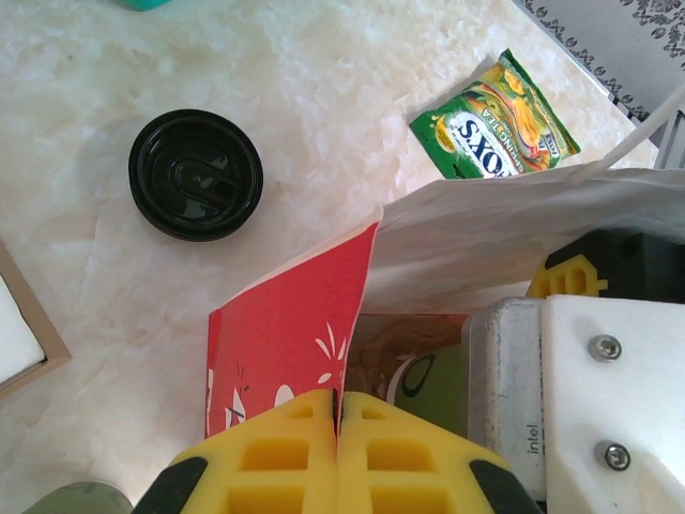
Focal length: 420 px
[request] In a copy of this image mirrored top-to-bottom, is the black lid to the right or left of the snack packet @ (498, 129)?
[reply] Left
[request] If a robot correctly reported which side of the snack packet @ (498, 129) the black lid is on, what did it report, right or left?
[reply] Left
